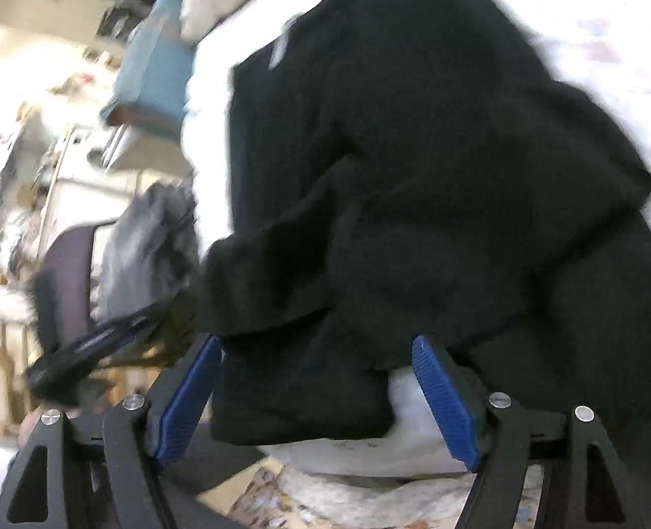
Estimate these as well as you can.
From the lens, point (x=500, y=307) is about 192 mm away.
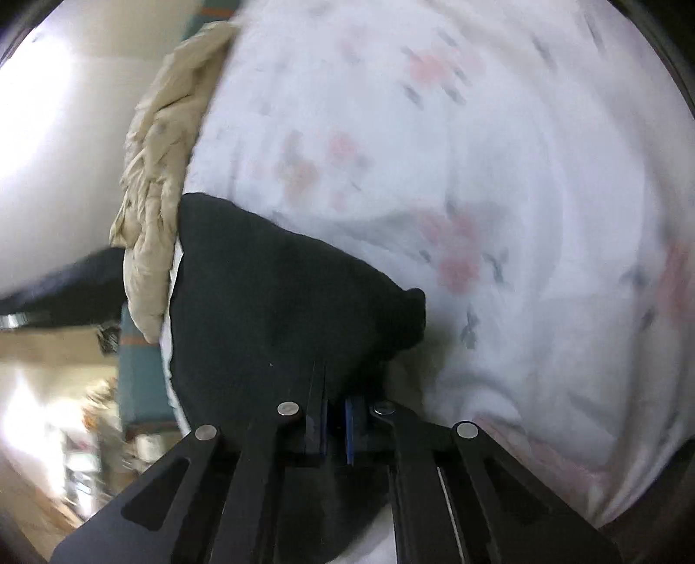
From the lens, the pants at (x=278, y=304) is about 163 mm away.
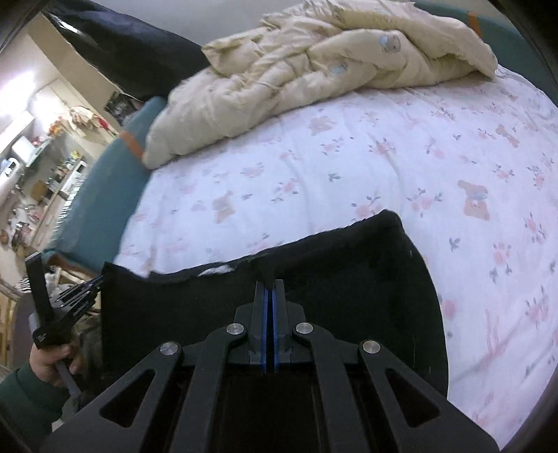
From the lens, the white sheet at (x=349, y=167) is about 303 mm away.
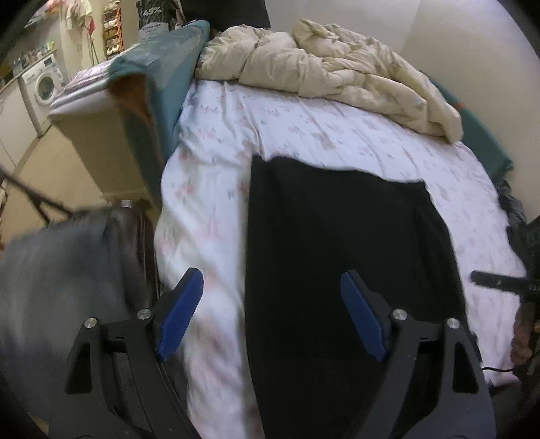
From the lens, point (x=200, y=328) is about 207 mm away.
